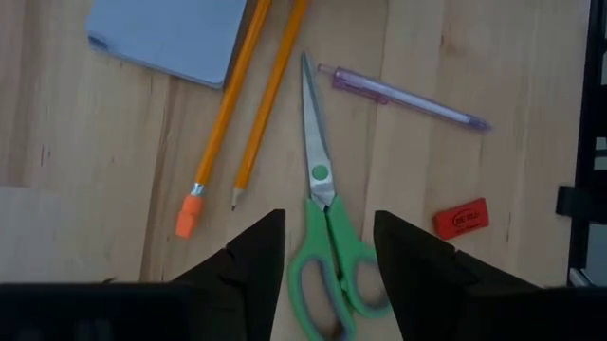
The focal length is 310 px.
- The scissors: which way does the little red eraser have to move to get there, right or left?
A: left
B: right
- A
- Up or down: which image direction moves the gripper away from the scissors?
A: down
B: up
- B
